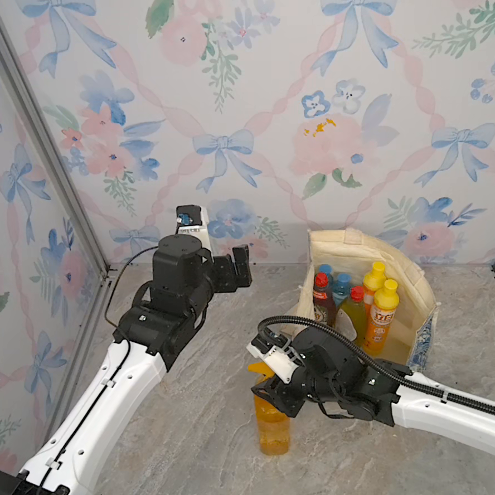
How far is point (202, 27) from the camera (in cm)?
80.3
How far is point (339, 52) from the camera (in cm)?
83.9
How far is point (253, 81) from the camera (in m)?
0.88
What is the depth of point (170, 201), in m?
1.10
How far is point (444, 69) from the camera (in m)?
0.86
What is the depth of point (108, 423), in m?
0.45
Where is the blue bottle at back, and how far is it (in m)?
(340, 288), 1.007 m
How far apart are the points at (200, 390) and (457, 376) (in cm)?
61.8
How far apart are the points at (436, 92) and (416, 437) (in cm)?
75.0
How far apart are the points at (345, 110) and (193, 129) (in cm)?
34.7
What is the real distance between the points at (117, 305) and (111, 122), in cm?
46.6
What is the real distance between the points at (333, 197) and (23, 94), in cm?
72.5
